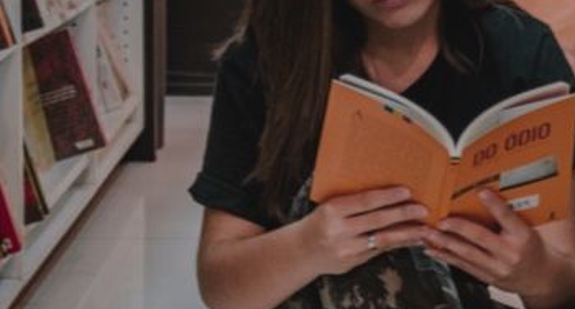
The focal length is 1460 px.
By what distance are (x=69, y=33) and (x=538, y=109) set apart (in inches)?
80.9

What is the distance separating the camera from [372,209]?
1.40 meters

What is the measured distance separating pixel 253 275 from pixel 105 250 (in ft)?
5.64

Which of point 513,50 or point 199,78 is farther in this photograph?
point 199,78

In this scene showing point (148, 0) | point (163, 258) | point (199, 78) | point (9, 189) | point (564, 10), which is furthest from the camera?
point (564, 10)

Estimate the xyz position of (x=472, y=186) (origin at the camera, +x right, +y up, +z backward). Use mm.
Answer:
(176, -31, -1386)

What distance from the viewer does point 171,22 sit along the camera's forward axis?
16.4 feet

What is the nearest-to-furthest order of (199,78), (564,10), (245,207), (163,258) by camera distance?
(245,207)
(163,258)
(199,78)
(564,10)

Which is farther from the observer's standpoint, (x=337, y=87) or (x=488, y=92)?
(x=488, y=92)

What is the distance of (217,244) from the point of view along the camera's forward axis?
165 cm

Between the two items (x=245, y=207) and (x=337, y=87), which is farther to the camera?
(x=245, y=207)

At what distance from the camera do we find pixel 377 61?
1710 millimetres

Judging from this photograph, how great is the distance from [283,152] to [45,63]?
151 centimetres

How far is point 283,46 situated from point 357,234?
0.28 m

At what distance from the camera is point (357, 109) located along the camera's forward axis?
4.35ft

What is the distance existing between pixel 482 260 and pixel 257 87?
0.36m

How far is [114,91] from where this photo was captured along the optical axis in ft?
12.5

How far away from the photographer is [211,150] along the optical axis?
1665 millimetres

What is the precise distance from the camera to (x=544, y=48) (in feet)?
5.60

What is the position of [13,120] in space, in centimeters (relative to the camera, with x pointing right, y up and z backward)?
(-49, 6, -264)

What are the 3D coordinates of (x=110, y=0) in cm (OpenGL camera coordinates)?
(-48, 42, -401)

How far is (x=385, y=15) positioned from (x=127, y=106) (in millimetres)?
2421

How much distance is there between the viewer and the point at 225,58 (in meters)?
1.67
